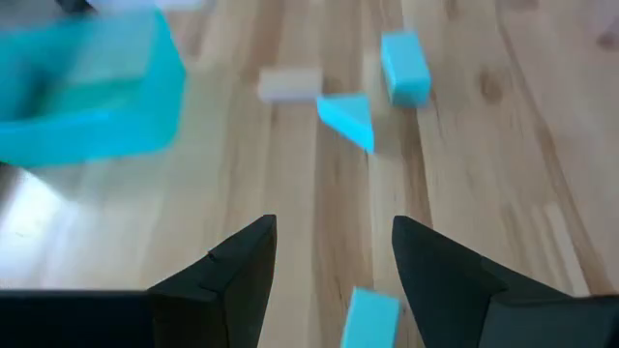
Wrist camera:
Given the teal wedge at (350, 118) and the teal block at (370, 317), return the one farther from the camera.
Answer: the teal wedge
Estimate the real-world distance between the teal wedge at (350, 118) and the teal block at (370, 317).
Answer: 14.4 centimeters
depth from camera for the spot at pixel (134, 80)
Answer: 33.9 centimeters
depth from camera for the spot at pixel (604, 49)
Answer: 27.4 centimeters
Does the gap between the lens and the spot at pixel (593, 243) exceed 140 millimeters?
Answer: yes
